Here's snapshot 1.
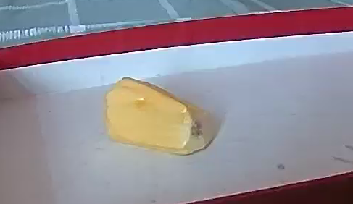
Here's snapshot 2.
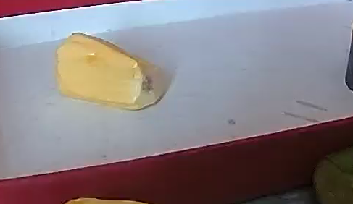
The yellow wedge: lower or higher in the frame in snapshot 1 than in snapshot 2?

Lower

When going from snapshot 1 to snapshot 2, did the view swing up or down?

Down

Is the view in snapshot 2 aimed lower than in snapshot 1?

Yes

